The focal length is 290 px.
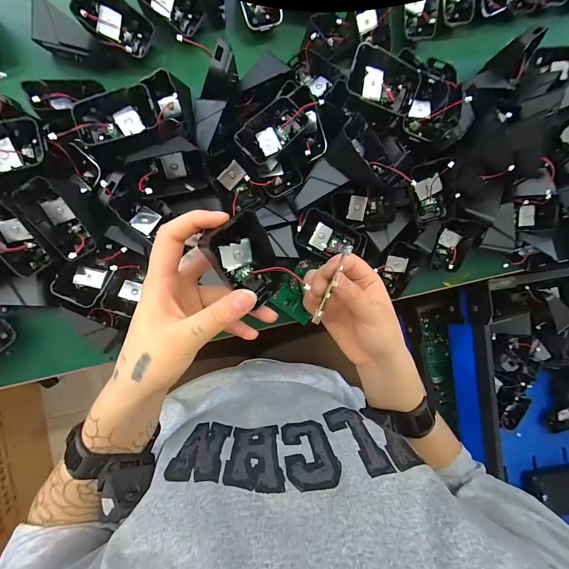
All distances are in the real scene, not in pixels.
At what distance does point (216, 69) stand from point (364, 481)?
1.223 ft

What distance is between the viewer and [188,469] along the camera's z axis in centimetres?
22.3

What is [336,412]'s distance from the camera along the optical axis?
28.1 cm

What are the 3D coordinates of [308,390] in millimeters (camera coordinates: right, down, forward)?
(28, 122, 337)

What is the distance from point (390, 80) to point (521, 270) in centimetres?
32.6

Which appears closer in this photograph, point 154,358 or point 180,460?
point 154,358

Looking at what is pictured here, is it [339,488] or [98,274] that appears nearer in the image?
[339,488]

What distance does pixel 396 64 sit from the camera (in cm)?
28.8

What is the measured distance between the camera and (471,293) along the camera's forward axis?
17.70 inches

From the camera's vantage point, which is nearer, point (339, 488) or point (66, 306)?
point (339, 488)

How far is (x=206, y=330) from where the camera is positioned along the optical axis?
0.650 feet

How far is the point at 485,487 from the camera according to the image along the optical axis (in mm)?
281

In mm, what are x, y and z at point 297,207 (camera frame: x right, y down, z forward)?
(15, -83, 316)

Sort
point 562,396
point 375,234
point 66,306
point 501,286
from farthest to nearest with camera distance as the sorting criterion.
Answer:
point 562,396, point 501,286, point 375,234, point 66,306

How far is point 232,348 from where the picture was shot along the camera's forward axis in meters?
0.532

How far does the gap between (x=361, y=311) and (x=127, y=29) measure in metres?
0.388

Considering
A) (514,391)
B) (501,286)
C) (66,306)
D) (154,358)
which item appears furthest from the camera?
(514,391)

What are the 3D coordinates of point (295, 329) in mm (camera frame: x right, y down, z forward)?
(20, 80, 516)

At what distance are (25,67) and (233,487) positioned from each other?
473mm

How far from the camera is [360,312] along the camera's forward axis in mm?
254

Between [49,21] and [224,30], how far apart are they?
0.176 meters

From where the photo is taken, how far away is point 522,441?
55.7cm

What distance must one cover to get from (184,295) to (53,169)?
0.616ft
